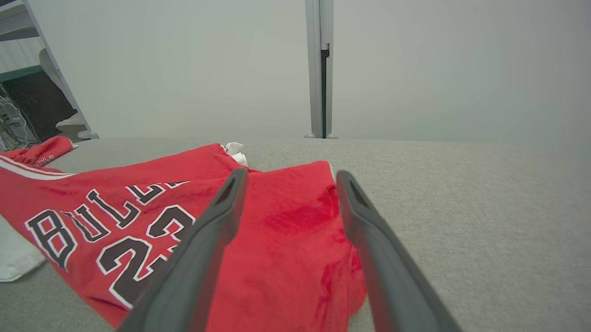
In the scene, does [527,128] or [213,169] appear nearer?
[213,169]

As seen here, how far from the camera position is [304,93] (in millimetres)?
669

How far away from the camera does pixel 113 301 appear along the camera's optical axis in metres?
0.162

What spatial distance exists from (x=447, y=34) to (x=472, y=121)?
24.1 cm

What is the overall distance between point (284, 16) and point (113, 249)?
609mm

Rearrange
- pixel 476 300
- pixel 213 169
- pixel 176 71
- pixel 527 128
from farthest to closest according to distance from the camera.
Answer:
1. pixel 176 71
2. pixel 527 128
3. pixel 213 169
4. pixel 476 300

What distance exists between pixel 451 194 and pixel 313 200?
0.544 feet

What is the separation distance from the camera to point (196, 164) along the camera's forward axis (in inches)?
10.95

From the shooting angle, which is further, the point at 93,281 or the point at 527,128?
the point at 527,128

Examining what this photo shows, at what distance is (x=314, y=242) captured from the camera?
0.186 m

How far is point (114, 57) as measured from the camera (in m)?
0.744

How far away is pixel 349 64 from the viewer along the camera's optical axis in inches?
23.61

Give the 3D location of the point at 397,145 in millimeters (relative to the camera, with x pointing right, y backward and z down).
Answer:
(176, -381, -29)

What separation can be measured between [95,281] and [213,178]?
0.444 ft

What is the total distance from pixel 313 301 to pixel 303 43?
2.018 feet

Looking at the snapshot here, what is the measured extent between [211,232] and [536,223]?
0.995 feet

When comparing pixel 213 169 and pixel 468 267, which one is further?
pixel 213 169

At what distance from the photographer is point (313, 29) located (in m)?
0.579

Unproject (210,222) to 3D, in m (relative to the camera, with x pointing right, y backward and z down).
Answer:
(-0.028, -0.075, 0.020)

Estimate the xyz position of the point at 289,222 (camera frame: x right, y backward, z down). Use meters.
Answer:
(-0.005, -0.212, 0.056)

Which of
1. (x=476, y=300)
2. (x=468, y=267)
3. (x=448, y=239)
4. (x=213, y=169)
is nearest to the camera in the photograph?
(x=476, y=300)

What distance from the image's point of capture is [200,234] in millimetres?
70

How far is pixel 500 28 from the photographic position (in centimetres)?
48.3
